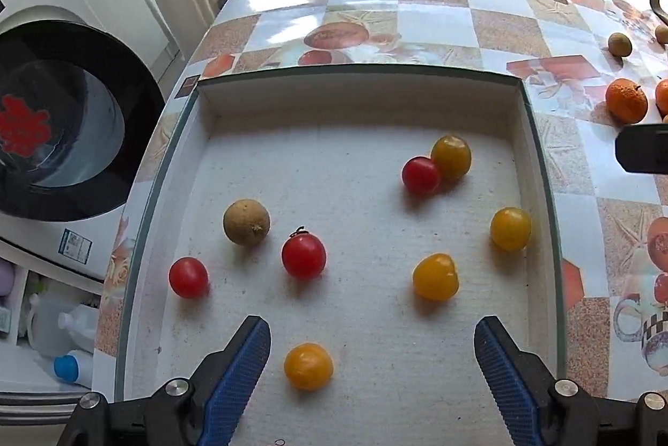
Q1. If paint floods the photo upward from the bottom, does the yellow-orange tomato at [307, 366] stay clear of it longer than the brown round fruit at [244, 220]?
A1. no

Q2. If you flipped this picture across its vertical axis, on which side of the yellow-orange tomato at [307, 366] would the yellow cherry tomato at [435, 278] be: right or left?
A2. left

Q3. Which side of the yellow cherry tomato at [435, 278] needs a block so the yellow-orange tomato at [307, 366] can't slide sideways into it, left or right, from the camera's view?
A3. left

